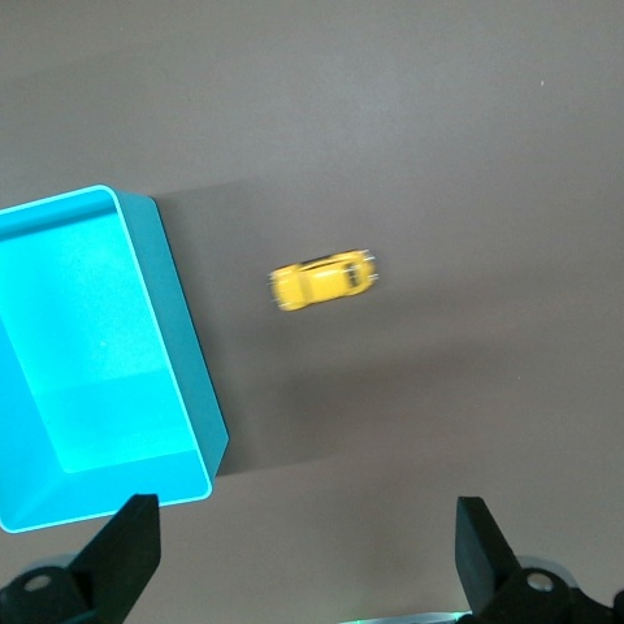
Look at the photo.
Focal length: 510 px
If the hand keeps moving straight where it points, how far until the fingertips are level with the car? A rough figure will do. The car is 368 millimeters ahead.
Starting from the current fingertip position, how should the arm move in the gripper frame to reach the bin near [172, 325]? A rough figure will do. Estimate: 163 millimeters left, 23 millimeters up and 352 millimeters forward.
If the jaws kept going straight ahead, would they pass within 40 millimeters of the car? No.
